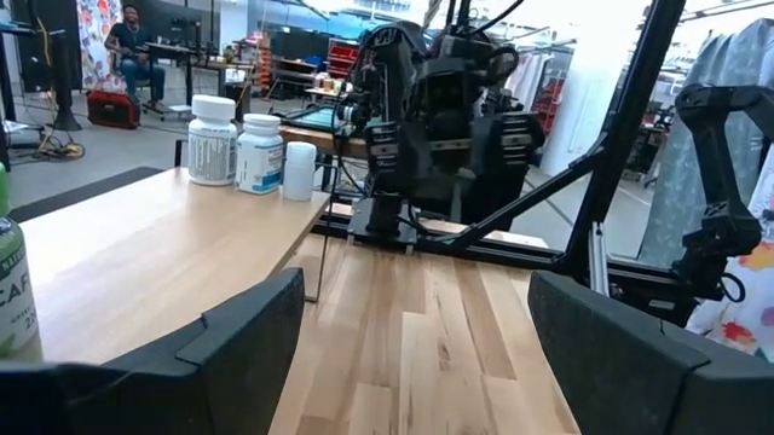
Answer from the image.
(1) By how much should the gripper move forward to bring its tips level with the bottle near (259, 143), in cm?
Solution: ~32.7 centimeters.
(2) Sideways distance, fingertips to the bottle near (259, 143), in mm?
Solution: Left 152 millimeters.
